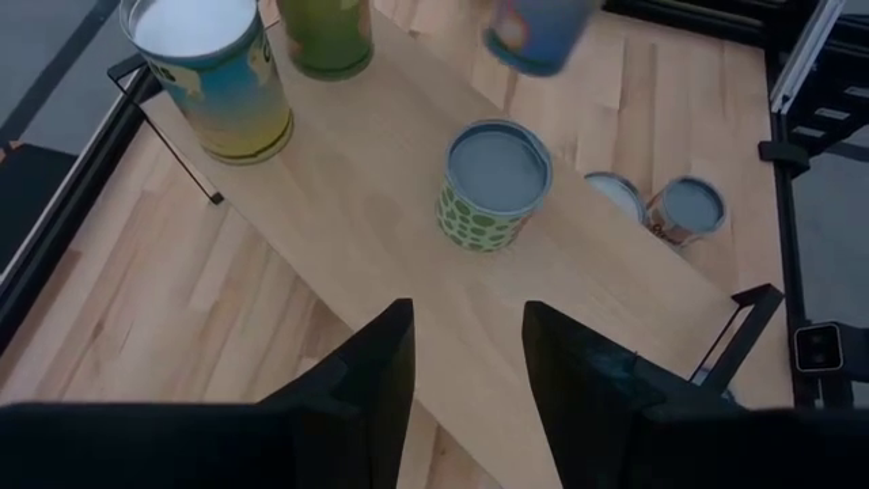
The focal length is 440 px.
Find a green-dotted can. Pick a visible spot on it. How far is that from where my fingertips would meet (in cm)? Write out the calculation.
Where the fingertips would meet: pixel (478, 325), depth ≈ 11.0 cm
Green-dotted can: pixel (327, 25), depth ≈ 30.4 cm
Ahead = object depth - fingertip depth = 30.4 - 11.0 = 19.4 cm
Right of the fingertips ≈ -8.6 cm
Down from the fingertips ≈ -17.4 cm
Straight-line distance = √(ahead² + right² + down²) = √(19.4² + (-8.6)² + (-17.4)²) = 27.4 cm
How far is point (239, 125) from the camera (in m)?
0.267
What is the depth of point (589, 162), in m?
0.506
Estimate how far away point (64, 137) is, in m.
1.408
